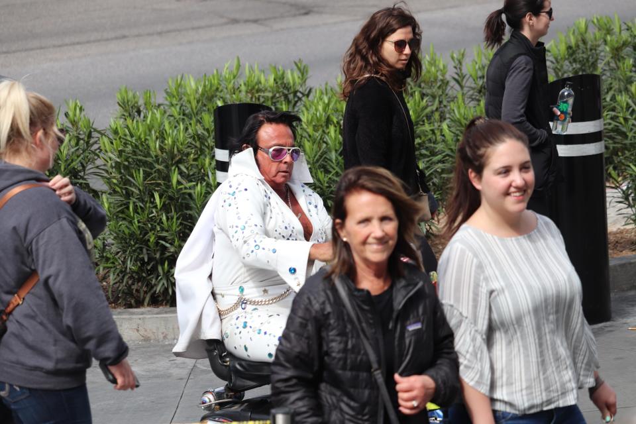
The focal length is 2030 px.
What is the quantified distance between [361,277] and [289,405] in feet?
1.74

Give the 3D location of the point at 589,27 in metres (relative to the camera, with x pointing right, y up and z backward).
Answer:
(3.83, 2.60, -28.64)

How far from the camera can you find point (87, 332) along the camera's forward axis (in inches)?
264

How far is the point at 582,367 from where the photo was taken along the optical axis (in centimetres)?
699

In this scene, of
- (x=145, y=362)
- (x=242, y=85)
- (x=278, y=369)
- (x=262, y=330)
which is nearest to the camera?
(x=278, y=369)

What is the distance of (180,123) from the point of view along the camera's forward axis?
48.9 ft

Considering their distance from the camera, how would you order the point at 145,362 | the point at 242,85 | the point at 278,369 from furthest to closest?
the point at 242,85, the point at 145,362, the point at 278,369

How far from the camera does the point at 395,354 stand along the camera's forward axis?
20.9 feet

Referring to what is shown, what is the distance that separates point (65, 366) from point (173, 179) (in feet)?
23.0

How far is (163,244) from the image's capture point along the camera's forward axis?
13789 millimetres

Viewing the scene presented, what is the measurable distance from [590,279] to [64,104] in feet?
44.2

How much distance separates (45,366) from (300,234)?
2.48 m

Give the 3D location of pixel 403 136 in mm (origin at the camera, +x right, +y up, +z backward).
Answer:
(435, 382, -10328)

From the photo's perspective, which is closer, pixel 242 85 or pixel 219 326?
pixel 219 326

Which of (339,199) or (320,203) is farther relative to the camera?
(320,203)

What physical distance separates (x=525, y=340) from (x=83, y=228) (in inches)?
62.4

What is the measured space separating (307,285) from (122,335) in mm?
7054

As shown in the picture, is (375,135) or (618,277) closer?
(375,135)

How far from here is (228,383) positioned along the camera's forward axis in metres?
9.02

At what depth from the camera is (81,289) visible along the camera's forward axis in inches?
264

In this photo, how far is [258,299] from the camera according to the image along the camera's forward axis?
899 centimetres

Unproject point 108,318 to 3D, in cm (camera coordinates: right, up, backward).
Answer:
(-70, -36, -682)

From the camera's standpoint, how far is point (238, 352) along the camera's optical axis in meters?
8.83
